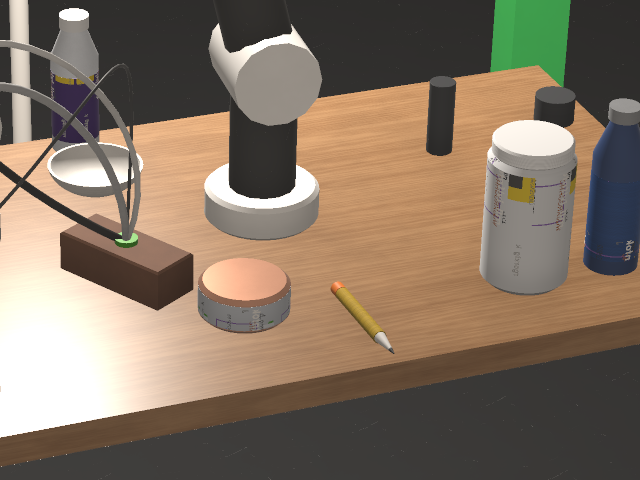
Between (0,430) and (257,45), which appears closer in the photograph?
(0,430)

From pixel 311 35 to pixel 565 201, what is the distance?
2395 mm

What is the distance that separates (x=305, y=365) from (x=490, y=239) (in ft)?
0.76

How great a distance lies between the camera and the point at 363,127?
2.76 metres

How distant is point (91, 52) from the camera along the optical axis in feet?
8.66

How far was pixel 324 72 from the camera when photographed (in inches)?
183.10

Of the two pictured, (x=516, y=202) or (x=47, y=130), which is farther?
(x=47, y=130)

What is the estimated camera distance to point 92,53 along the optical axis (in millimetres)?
2642

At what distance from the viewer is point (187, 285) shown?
2.44 m

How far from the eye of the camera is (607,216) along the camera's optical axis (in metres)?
2.48

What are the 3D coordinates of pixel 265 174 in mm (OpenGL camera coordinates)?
(-52, 63, -2529)

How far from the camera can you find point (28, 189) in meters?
2.39

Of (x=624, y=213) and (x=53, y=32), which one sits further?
(x=53, y=32)

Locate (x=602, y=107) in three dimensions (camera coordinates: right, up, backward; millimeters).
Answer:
(489, 229, -4563)

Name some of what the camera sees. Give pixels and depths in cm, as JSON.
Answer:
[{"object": "jar", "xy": [528, 207], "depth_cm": 241.4}, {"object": "cylinder", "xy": [555, 105], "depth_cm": 275.8}]

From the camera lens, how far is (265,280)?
2.41 m

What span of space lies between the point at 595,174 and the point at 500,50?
1956 mm

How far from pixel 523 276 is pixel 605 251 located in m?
0.10
